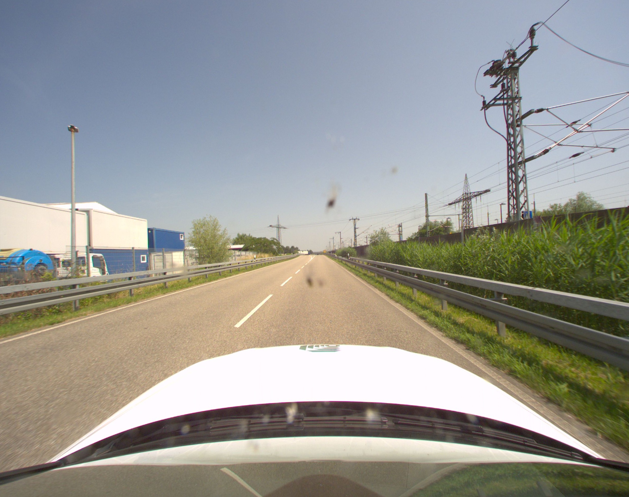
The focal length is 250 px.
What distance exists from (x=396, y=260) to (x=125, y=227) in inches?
852

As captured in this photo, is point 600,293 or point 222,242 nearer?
point 600,293

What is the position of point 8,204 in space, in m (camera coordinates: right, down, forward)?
(-15.48, -2.19, 12.65)

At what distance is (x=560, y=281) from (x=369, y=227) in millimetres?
62882

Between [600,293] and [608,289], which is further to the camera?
[600,293]

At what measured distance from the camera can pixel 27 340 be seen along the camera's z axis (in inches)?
177

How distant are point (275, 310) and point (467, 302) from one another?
4379 mm

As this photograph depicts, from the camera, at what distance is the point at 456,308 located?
6461 mm

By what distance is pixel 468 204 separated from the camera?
7544 cm

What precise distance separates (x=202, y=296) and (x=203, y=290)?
1.56 m

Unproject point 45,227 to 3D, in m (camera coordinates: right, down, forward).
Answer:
(-15.52, -1.21, 14.44)

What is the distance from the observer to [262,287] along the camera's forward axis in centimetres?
1097

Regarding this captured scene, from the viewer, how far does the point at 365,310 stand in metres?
6.40

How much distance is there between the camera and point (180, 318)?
589cm

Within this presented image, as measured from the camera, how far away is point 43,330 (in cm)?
506

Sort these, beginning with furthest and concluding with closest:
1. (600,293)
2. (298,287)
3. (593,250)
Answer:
1. (298,287)
2. (593,250)
3. (600,293)

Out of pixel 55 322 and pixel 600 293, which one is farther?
pixel 55 322

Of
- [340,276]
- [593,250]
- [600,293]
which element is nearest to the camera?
[600,293]

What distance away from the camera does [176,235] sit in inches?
1145

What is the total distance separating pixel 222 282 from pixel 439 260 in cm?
1048

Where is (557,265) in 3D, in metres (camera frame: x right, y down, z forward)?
(5.00, 0.35, 5.05)

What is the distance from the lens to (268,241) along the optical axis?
47569 millimetres

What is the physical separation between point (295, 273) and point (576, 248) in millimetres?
14474
